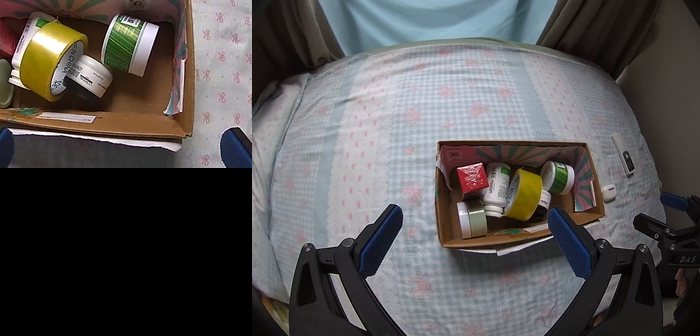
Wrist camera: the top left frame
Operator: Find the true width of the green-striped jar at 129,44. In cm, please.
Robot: 5.6 centimetres.
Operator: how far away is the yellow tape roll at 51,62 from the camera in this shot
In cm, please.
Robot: 26.5 centimetres.
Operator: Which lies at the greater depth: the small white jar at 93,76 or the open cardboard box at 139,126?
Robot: The small white jar.
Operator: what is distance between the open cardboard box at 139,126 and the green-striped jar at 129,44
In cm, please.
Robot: 9.4 centimetres.
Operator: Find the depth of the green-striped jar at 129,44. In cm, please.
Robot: 28.4 centimetres.
